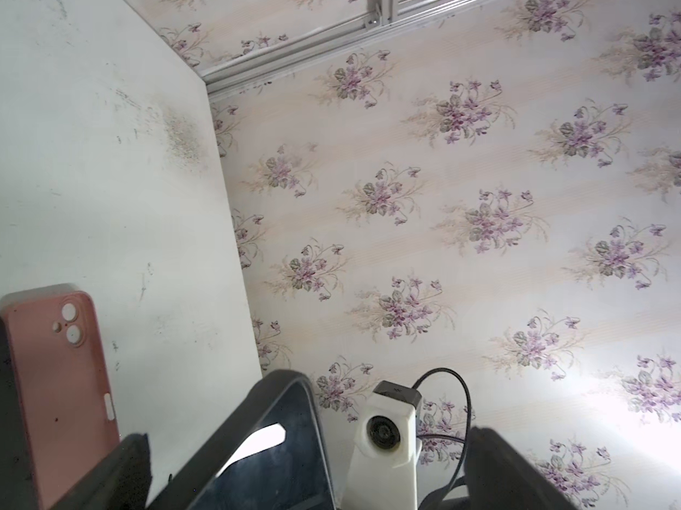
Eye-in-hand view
Question: Project the fingertip-to-pink case at (56, 388) vector onto the approach axis: how long is it?
Answer: About 14.0cm

Question: In the photo, does the pink case at (56, 388) appear to the left of the hand?
Answer: Yes

